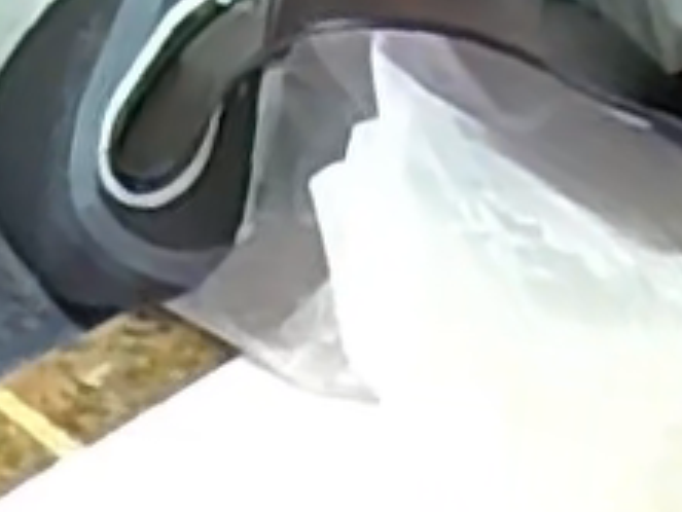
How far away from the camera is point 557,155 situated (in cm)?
49.2

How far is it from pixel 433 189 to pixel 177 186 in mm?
83

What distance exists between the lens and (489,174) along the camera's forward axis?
438 mm

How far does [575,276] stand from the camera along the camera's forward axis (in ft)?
1.408

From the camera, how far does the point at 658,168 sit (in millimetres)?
505

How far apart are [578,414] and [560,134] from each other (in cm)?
9.1

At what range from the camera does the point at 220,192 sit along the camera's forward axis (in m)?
0.514

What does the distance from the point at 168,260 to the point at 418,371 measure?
98mm

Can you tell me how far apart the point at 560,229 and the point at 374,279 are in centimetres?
4.3

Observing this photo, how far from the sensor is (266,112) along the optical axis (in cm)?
53.1

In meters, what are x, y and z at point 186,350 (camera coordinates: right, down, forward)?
(-0.042, 0.025, 0.511)

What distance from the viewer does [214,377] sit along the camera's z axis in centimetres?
50.0

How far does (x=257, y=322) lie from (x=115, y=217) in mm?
47

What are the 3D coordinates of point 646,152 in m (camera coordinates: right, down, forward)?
(0.080, -0.027, 0.505)

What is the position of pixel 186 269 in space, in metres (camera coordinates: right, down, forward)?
(-0.042, 0.004, 0.513)

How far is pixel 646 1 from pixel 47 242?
17.9 cm

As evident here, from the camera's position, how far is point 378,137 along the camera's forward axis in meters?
0.433

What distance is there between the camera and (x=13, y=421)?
0.485 meters
